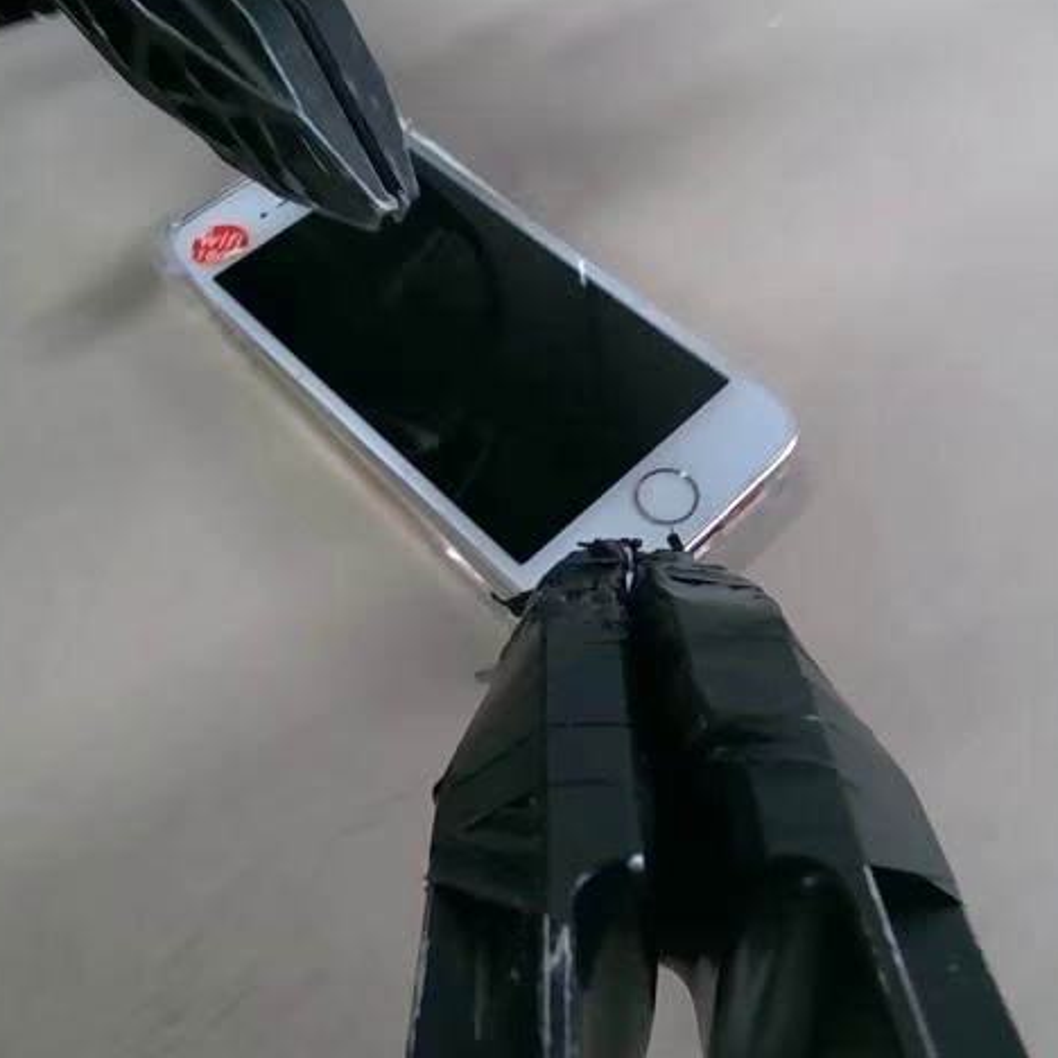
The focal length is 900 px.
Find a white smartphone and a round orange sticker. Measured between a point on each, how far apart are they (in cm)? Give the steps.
White smartphone: pixel (640, 412), depth ≈ 14.8 cm
Round orange sticker: pixel (218, 245), depth ≈ 16.6 cm
Difference in the image plane ≈ 8.4 cm
Depth difference = 16.6 − 14.8 = 1.8 cm
Distance = √(difference in the image plane² + depth difference²) = √(8.4² + 1.8²) = 8.6 cm
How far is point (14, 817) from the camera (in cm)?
12.8
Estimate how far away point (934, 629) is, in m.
0.142
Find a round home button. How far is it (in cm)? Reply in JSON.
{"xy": [665, 493], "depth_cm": 14.1}
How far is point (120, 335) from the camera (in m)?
0.170
